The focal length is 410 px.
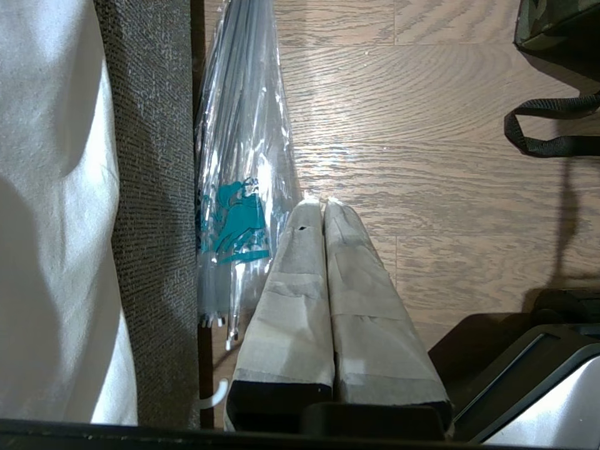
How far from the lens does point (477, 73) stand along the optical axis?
56.9 centimetres

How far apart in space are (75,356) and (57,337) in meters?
0.02

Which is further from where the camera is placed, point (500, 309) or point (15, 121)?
point (500, 309)

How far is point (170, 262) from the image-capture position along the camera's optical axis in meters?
0.37

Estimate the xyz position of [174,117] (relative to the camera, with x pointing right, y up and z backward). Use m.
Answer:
(-0.120, 0.102, -0.381)

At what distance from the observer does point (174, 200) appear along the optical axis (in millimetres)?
381

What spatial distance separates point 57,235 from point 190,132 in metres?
0.26

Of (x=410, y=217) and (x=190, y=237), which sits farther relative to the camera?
(x=410, y=217)

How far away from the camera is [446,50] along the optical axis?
569mm

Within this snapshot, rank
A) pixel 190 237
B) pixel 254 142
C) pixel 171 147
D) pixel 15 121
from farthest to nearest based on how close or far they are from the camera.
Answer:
pixel 254 142, pixel 190 237, pixel 171 147, pixel 15 121

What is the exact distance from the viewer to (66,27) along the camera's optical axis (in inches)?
8.10

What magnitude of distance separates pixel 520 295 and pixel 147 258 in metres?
0.51

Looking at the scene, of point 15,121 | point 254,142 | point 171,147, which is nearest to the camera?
point 15,121

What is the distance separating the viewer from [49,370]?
19.9cm

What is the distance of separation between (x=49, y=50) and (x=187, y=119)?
0.770ft

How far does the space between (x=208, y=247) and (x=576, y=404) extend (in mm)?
386

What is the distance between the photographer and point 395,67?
0.57 metres

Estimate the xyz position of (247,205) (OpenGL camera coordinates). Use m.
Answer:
(-0.061, 0.022, -0.475)

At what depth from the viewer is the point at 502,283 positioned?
1.894 ft

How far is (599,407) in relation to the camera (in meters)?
0.32

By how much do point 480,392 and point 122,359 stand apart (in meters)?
0.32

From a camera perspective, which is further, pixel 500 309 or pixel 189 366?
pixel 500 309

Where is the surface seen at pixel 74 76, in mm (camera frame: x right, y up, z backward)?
(-124, 82, -218)
